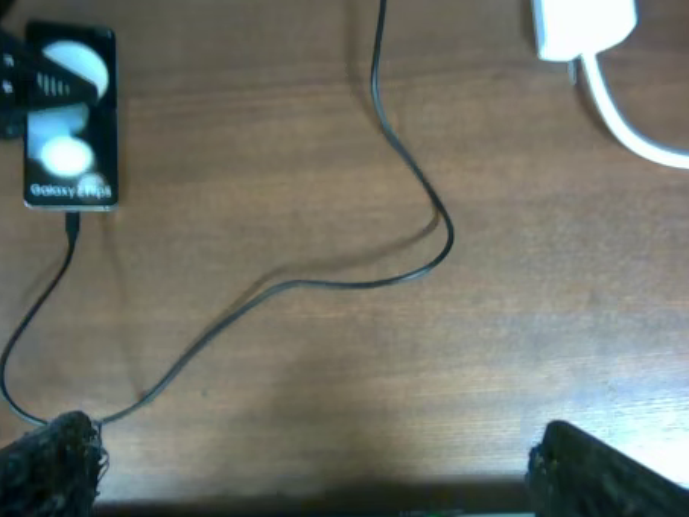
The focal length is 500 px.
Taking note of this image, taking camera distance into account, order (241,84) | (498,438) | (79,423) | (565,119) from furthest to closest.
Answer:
(241,84)
(565,119)
(498,438)
(79,423)

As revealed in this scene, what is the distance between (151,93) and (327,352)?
271 mm

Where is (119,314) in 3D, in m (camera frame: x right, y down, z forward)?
(-0.186, 0.046, 0.398)

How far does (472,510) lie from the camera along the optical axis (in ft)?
1.168

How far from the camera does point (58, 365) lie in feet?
1.300

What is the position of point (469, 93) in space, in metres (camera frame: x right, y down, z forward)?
(0.099, -0.132, 0.399)

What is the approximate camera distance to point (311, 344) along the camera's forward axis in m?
0.382

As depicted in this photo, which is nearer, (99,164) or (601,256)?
(601,256)

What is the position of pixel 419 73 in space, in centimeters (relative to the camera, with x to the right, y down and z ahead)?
(6.0, -15.1, 40.5)

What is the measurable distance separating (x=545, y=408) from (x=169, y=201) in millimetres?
334

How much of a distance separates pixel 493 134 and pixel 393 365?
19.6cm

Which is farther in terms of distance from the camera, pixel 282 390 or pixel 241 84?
pixel 241 84

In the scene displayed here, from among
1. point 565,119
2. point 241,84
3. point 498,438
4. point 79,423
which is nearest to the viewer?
point 79,423

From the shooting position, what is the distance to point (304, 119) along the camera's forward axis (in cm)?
40.8

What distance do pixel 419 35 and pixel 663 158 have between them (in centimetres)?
21.0

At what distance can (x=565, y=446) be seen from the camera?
8.7 centimetres

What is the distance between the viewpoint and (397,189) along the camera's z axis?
393mm

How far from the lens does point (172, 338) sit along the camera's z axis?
0.391 metres

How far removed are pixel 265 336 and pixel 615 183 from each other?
291 millimetres

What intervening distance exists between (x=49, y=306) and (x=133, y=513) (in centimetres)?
18.2

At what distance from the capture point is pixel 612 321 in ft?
1.202

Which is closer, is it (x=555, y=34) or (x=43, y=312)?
(x=555, y=34)

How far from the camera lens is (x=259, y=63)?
1.377 ft
